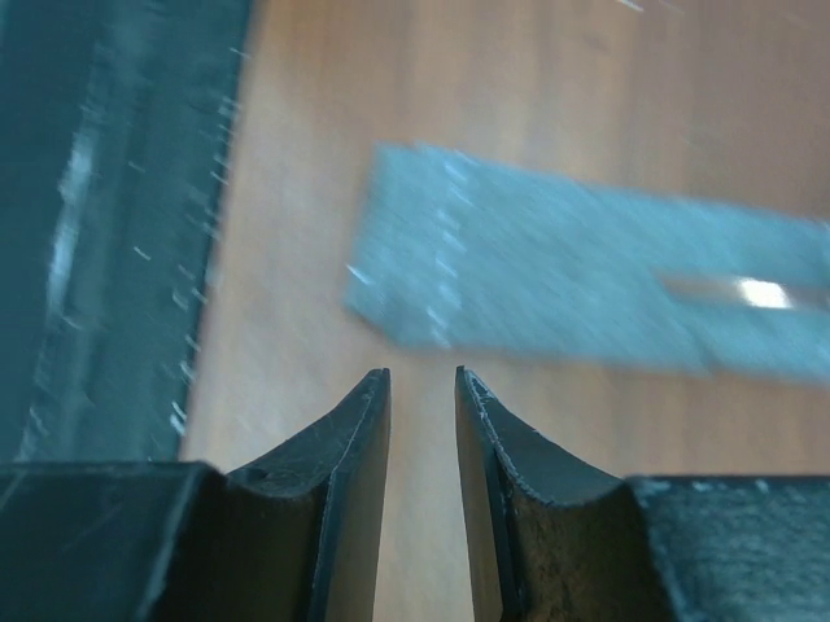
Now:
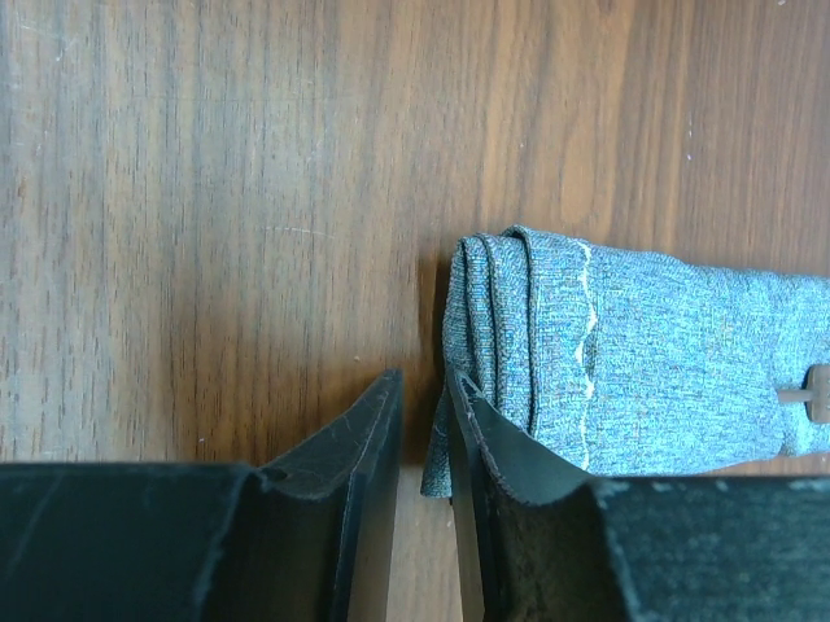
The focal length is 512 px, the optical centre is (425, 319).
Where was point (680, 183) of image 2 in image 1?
[678, 162]
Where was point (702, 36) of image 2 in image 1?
[696, 56]
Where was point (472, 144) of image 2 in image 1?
[491, 141]
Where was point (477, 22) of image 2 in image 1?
[496, 72]
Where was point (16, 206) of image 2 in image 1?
[255, 176]
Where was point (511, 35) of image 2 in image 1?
[520, 76]
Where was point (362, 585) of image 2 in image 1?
on the gripper
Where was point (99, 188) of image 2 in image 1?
[287, 168]
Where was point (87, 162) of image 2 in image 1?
[284, 157]
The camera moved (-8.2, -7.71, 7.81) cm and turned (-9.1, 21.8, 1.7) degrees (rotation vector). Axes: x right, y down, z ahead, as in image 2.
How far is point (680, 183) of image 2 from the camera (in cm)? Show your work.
In image 1: (678, 162)
Lens distortion: small
Without the rotation = (678, 162) rotated by (9.1, -21.8, -1.7) degrees = (467, 84)
Disparity in x = 467 - 680 = -213 px
Pixels from centre = 467 - 425 = 42 px
Depth = (focal length * move right - pixels from centre * move ahead) / disparity = (512 * (-8.2) - 42 * 7.81) / (-213) = (-4198.4 - 328.02) / (-213) = -4526.42 / (-213) = 21.3 cm
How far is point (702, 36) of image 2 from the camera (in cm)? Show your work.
In image 1: (696, 56)
Lens distortion: small
Without the rotation = (696, 56) rotated by (9.1, -21.8, -1.7) degrees = (485, -23)
Disparity in x = 485 - 702 = -217 px
Pixels from centre = 485 - 425 = 60 px
Depth = (focal length * move right - pixels from centre * move ahead) / disparity = (512 * (-8.2) - 60 * 7.81) / (-217) = (-4198.4 - 468.6) / (-217) = -4667 / (-217) = 21.5 cm
